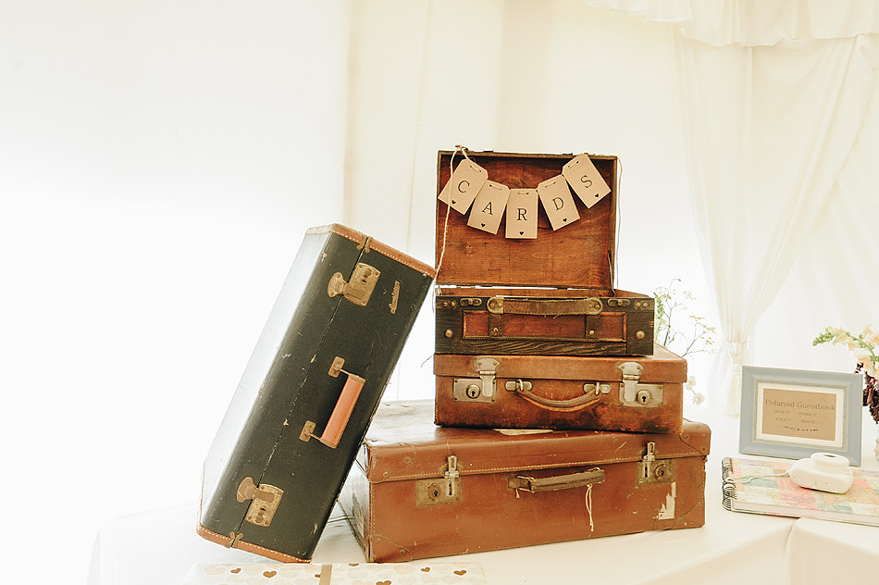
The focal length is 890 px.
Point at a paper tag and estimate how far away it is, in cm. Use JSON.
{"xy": [585, 180], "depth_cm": 174.4}
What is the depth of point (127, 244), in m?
1.829
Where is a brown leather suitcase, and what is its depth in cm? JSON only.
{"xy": [513, 484], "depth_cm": 144.7}
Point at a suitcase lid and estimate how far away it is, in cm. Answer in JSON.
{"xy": [504, 450], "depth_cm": 144.0}
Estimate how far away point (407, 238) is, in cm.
225.3
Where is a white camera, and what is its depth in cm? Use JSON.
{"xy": [823, 473], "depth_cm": 165.1}
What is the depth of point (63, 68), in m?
1.715
